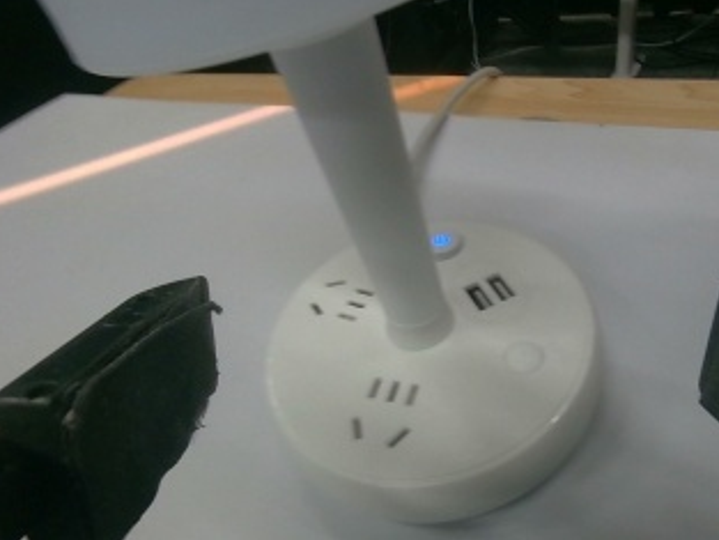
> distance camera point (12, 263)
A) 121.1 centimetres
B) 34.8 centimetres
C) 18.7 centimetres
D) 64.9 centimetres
B
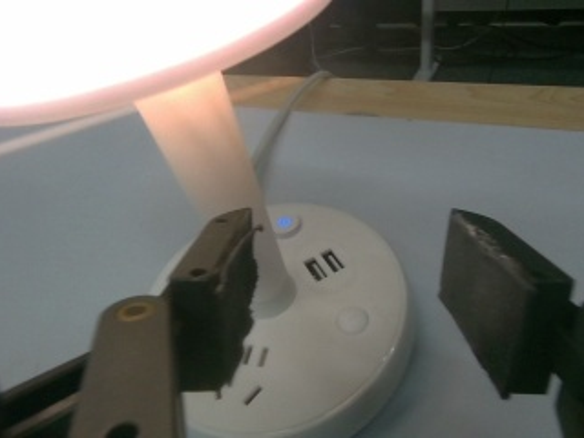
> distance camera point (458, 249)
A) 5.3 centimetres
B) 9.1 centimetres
B
